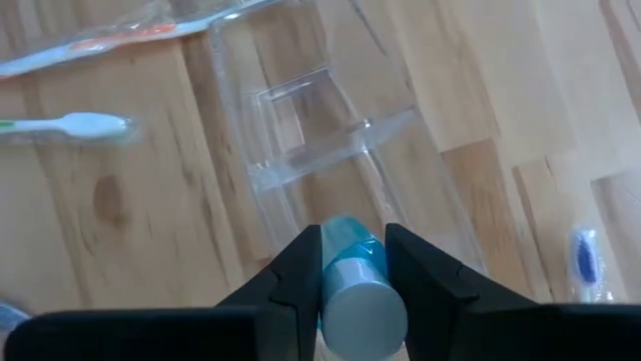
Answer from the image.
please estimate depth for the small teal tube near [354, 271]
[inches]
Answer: approximately 3.3 inches
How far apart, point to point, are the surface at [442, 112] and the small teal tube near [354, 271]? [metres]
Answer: approximately 0.151 metres
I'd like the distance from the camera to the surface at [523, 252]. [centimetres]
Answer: approximately 19.9 centimetres
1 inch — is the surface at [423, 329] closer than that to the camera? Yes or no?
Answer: no
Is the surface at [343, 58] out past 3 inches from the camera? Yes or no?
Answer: yes
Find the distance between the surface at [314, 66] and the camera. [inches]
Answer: approximately 7.9 inches
